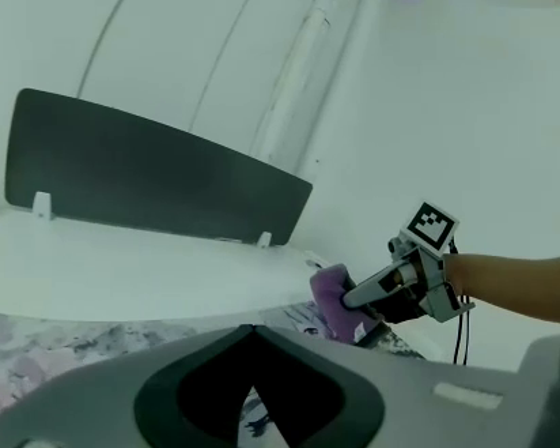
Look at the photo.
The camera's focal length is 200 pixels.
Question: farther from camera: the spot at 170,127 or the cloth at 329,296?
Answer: spot at 170,127

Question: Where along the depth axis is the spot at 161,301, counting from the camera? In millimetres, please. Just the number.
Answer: 266

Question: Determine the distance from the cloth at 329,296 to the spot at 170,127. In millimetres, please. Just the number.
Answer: 434

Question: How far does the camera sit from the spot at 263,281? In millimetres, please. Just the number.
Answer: 469

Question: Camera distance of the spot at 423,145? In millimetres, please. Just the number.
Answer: 635

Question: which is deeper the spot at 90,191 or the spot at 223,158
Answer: spot at 223,158

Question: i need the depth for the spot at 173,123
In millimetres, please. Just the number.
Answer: 473

